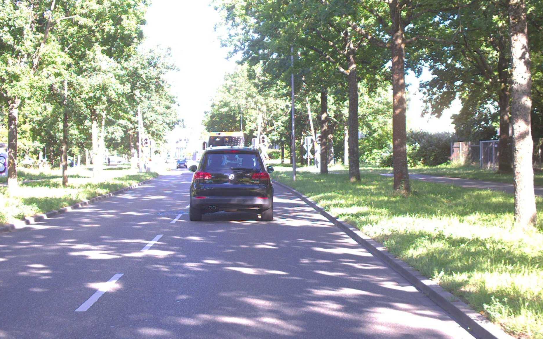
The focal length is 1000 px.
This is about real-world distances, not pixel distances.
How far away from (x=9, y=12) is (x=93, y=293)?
36.9ft

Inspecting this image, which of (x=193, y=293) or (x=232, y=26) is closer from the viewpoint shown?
(x=193, y=293)

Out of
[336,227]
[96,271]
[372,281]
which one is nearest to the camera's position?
[372,281]

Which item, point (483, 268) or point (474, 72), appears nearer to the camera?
point (483, 268)

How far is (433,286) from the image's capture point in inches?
427

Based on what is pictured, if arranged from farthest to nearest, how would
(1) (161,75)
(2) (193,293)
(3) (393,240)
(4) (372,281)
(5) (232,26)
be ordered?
(1) (161,75)
(5) (232,26)
(3) (393,240)
(4) (372,281)
(2) (193,293)

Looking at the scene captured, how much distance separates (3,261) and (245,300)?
223 inches

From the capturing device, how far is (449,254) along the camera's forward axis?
1303 cm

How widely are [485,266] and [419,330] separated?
316cm

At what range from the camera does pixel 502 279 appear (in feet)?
33.5

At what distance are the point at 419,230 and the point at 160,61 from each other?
41.5 meters

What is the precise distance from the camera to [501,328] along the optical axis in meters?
8.16

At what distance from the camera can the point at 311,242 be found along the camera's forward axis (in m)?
16.9

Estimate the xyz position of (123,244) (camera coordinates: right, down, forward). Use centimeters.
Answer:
(-244, 124, 1651)

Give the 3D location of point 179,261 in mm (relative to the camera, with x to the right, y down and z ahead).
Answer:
(-1279, 1270, 13946)

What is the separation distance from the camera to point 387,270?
13.0m

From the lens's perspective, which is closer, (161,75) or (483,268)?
(483,268)

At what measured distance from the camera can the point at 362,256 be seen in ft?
48.2

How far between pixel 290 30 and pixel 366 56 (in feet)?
12.4

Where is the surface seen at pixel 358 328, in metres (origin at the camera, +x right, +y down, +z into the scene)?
(0.75, 1.37, 8.66)

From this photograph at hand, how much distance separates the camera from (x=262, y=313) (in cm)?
938

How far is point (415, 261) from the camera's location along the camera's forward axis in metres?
12.8

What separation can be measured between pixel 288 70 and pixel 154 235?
32194mm
